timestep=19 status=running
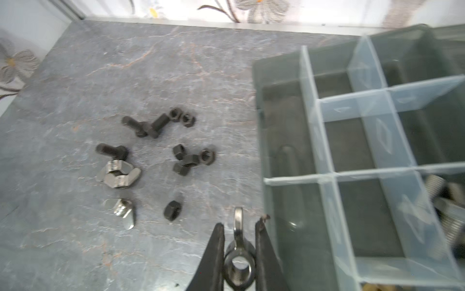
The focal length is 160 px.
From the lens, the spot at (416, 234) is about 0.141 m away.
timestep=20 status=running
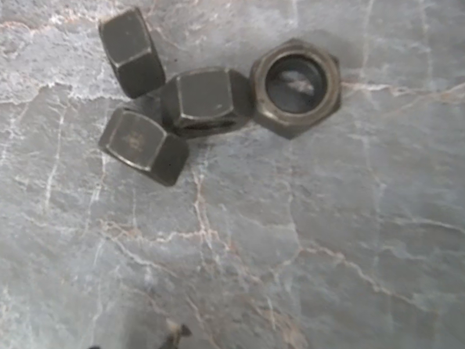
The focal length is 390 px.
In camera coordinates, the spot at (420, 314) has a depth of 0.113 m.
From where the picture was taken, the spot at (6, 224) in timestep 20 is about 0.108 m away.
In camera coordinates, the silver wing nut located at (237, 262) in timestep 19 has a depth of 0.066 m.
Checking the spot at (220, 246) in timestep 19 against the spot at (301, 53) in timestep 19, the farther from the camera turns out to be the spot at (301, 53) in timestep 19.
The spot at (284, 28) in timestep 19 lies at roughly 0.307 m from the camera.
